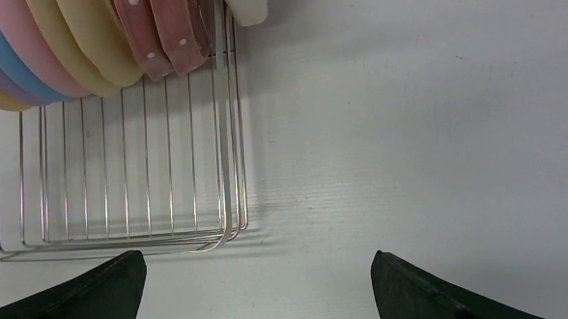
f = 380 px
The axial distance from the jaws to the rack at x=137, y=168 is 0.25 m.
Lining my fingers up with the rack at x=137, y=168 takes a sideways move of 0.15 m to the left.
